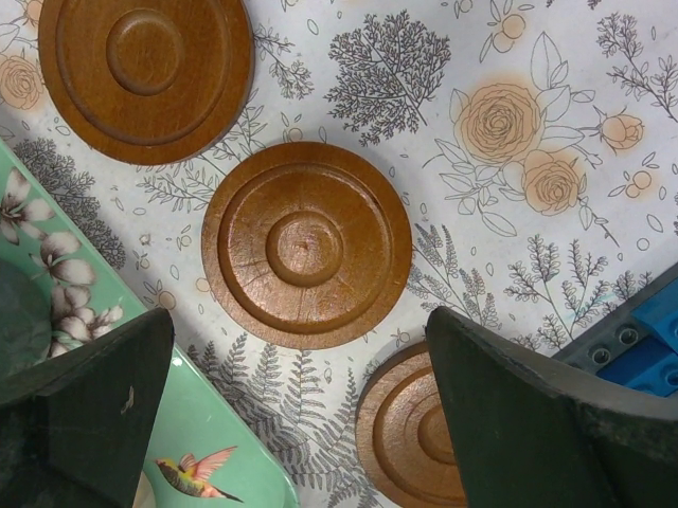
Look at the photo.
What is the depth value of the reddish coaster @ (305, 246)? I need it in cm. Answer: 24.0
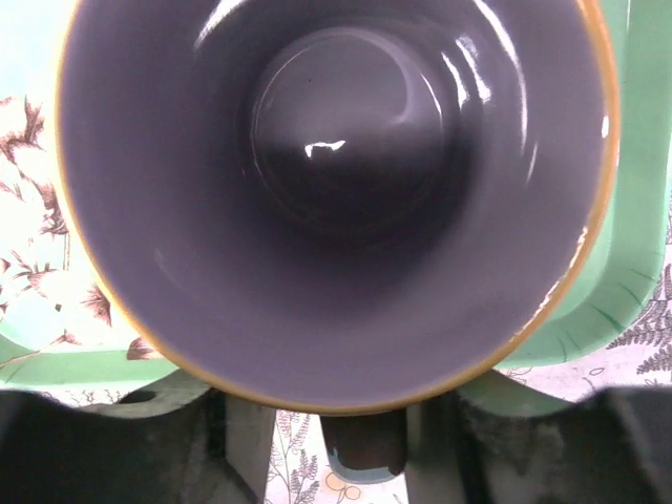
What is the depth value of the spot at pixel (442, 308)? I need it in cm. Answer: 8.8
